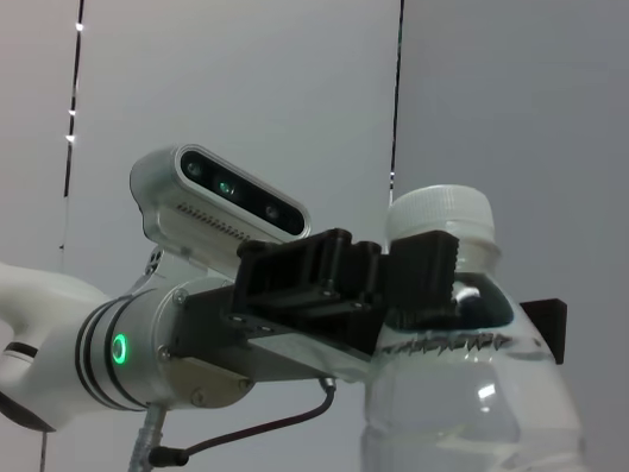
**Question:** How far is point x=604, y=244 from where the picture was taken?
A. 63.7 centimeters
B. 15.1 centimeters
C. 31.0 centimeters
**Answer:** A. 63.7 centimeters

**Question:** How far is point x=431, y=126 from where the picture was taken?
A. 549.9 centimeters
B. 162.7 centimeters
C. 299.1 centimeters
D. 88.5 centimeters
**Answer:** D. 88.5 centimeters

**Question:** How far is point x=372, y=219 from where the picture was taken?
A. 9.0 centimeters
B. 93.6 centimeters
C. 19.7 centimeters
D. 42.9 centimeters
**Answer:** B. 93.6 centimeters

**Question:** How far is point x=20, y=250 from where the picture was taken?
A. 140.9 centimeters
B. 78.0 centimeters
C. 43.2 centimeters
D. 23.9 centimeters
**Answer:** B. 78.0 centimeters

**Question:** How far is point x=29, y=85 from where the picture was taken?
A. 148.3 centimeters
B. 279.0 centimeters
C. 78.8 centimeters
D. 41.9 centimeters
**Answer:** C. 78.8 centimeters

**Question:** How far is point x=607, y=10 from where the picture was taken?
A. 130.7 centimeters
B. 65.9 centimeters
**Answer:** B. 65.9 centimeters

